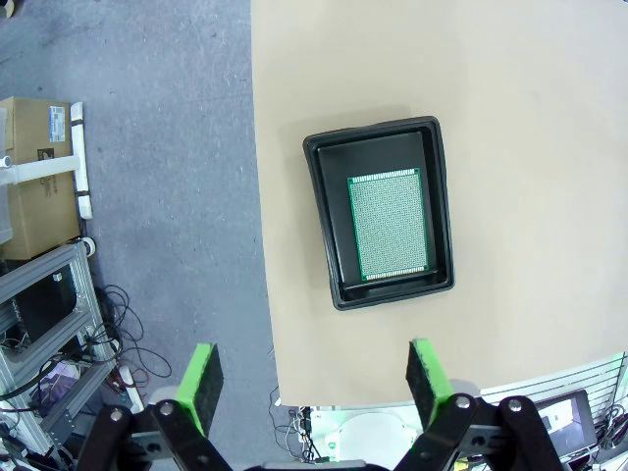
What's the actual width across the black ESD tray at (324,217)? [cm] 13.3 centimetres
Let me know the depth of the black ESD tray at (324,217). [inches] 13.8 inches
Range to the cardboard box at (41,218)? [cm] 105.6 centimetres
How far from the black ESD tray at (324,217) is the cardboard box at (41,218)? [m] 1.262 metres
